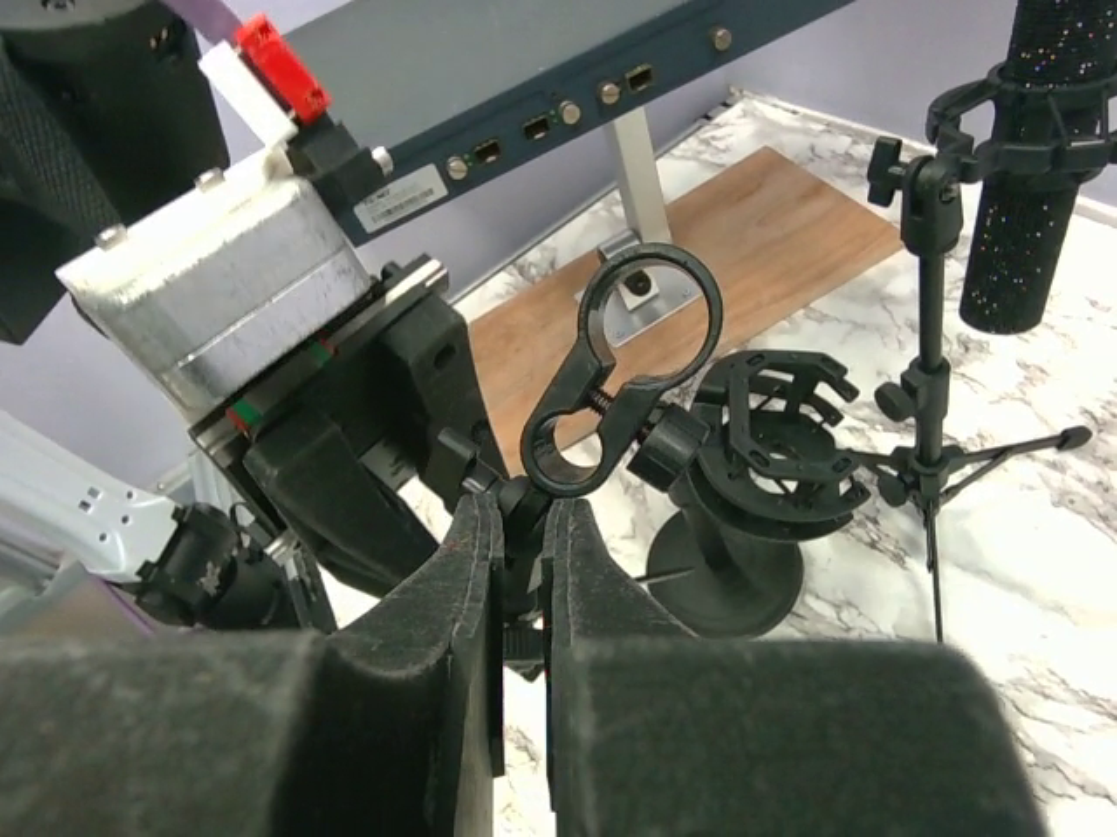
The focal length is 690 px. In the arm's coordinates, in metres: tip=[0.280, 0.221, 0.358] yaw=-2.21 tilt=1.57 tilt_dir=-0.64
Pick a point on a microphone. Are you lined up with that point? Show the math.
Microphone: at (1060, 47)
Spot straight below the gripper: (758, 810)
Error right in the picture ~ 0.201 m
Error up in the picture ~ 0.208 m
Picture right, in the arm's axes = (cos(yaw), sin(yaw)) = (cos(-2.21), sin(-2.21)) = (-0.597, -0.803)
Picture up, in the arm's axes = (-sin(yaw), cos(yaw)) = (0.803, -0.597)
Move = error right * picture right + error up * picture up = 0.201 * (-0.597, -0.803) + 0.208 * (0.803, -0.597) = (0.047, -0.286) m
Target = tip + move = (0.280, 0.221) + (0.047, -0.286) = (0.327, -0.065) m
Length of the move = sqrt(0.047**2 + (-0.286)**2) = 0.290 m
Lined up (within 0.02 m)? 0.290 >= 0.02, so no
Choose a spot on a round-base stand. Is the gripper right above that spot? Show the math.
Round-base stand: at (739, 600)
Spot straight below the gripper: (758, 810)
Error right in the picture ~ 0.013 m (measured parallel to the ground, though from here the point appears left of the landing spot)
Error up in the picture ~ 0.124 m
Picture right, in the arm's axes = (cos(yaw), sin(yaw)) = (cos(-2.21), sin(-2.21)) = (-0.597, -0.803)
Picture up, in the arm's axes = (-sin(yaw), cos(yaw)) = (0.803, -0.597)
Move = error right * picture right + error up * picture up = 0.013 * (-0.597, -0.803) + 0.124 * (0.803, -0.597) = (0.092, -0.084) m
Target = tip + move = (0.280, 0.221) + (0.092, -0.084) = (0.372, 0.137) m
Length of the move = sqrt(0.092**2 + (-0.084)**2) = 0.125 m
Lined up (within 0.02 m)? 0.125 >= 0.02, so no
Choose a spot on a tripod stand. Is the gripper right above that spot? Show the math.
Tripod stand: at (913, 475)
Spot straight below the gripper: (758, 810)
Error right in the picture ~ 0.134 m
Error up in the picture ~ 0.161 m
Picture right, in the arm's axes = (cos(yaw), sin(yaw)) = (cos(-2.21), sin(-2.21)) = (-0.597, -0.803)
Picture up, in the arm's axes = (-sin(yaw), cos(yaw)) = (0.803, -0.597)
Move = error right * picture right + error up * picture up = 0.134 * (-0.597, -0.803) + 0.161 * (0.803, -0.597) = (0.049, -0.204) m
Target = tip + move = (0.280, 0.221) + (0.049, -0.204) = (0.329, 0.017) m
Length of the move = sqrt(0.049**2 + (-0.204)**2) = 0.210 m
Lined up (within 0.02 m)? 0.210 >= 0.02, so no
